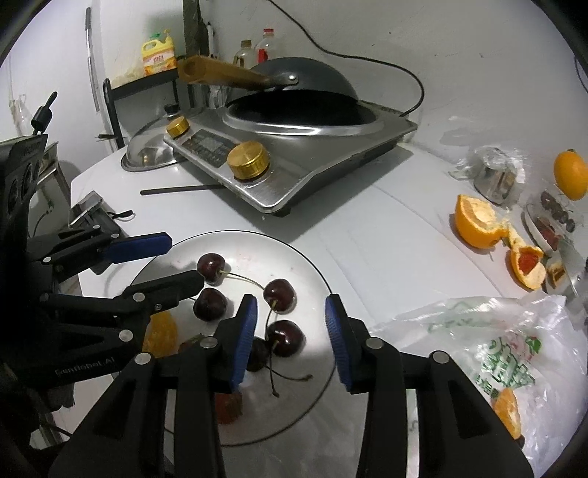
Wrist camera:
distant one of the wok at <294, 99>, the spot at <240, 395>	The wok at <294, 99>.
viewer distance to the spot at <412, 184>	0.346 m.
